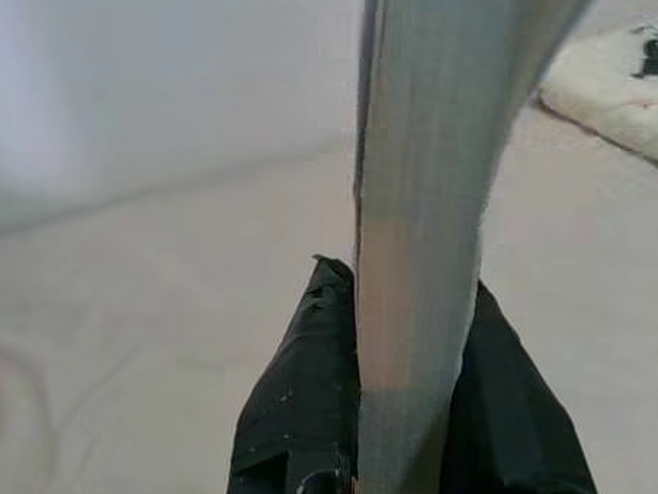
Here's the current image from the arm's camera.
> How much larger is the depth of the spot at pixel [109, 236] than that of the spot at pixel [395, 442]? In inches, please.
29.8 inches
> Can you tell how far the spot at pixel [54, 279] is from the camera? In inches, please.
30.4 inches
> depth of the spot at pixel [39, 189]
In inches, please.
33.2 inches
